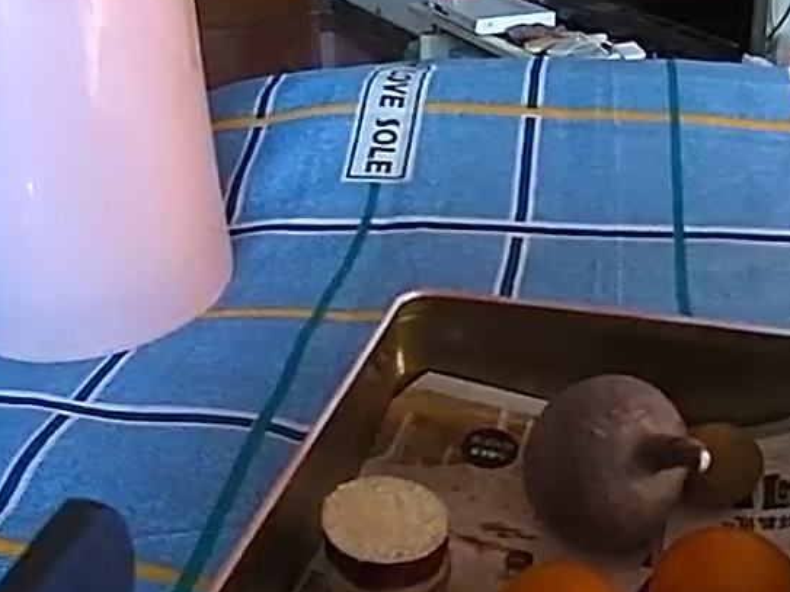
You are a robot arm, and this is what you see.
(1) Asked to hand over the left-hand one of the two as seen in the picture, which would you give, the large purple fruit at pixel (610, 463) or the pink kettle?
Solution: The pink kettle
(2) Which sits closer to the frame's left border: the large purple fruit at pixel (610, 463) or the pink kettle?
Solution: The pink kettle
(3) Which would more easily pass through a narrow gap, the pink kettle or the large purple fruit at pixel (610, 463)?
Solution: The large purple fruit
